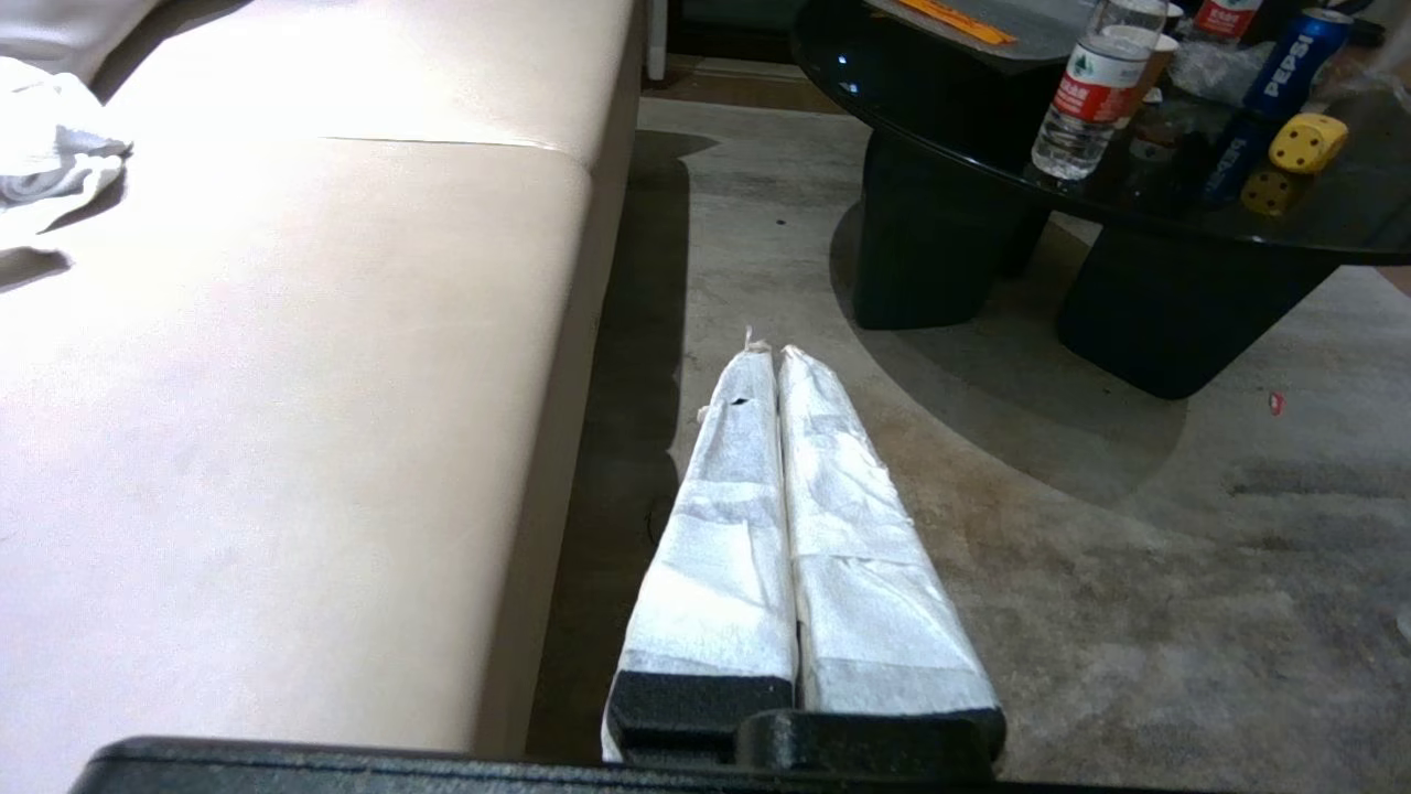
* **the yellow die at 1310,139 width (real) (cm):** 6.0
